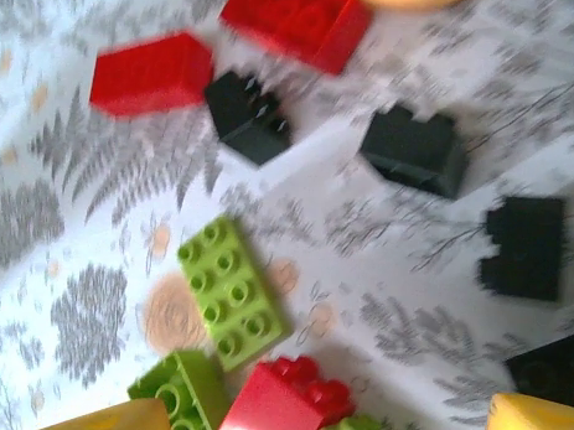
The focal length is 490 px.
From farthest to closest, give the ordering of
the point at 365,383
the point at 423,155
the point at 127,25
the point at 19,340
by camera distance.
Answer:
the point at 127,25
the point at 19,340
the point at 365,383
the point at 423,155

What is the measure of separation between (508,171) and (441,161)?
0.037m

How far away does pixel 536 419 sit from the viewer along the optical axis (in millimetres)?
73

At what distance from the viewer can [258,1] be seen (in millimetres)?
230

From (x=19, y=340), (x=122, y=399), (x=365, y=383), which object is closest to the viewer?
(x=365, y=383)

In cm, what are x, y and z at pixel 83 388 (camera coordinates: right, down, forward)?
(-10.4, 8.9, 25.2)

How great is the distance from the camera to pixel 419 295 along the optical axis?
18.1 cm

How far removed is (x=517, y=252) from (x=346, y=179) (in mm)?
86

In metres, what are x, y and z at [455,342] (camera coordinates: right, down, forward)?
(0.062, 0.047, 0.171)

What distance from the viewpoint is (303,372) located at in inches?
6.99

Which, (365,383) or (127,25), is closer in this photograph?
(365,383)

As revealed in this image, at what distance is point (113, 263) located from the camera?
0.864ft

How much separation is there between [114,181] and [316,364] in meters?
0.159

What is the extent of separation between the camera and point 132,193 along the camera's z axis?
0.882ft

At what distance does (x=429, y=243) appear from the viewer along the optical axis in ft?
0.605

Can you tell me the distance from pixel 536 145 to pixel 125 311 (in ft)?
0.672

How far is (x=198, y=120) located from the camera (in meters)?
0.258

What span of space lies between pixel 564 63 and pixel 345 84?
9.0 cm

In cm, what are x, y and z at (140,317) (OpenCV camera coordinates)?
(-7.3, 5.1, 24.5)

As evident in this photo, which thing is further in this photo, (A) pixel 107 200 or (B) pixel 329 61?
(A) pixel 107 200

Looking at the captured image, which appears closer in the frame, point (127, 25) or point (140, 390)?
point (140, 390)

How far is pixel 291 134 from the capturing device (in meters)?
0.228
